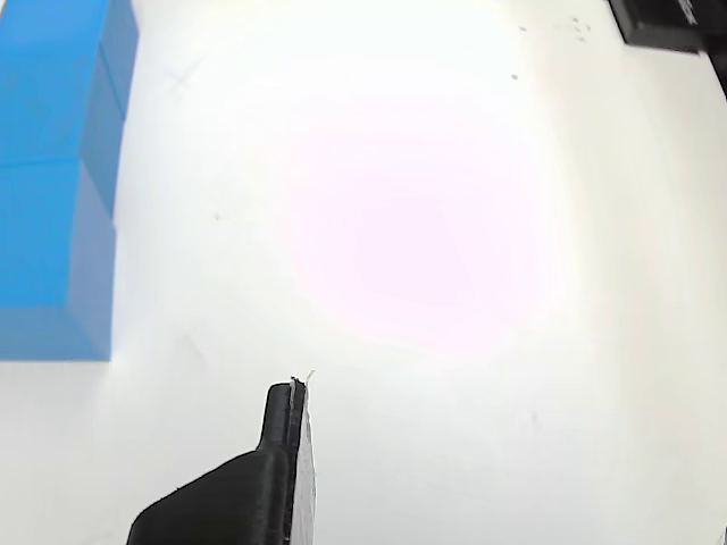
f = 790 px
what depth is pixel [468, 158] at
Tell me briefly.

About 29.1 cm from the camera.

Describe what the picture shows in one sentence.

A white surface with blue blocks along the left side, a black gripper finger at the bottom, and part of a black object in the top right corner.

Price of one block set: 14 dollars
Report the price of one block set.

One block set costs 14 dollars.

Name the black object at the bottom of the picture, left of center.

A gripper finger

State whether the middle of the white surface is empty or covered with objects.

Empty

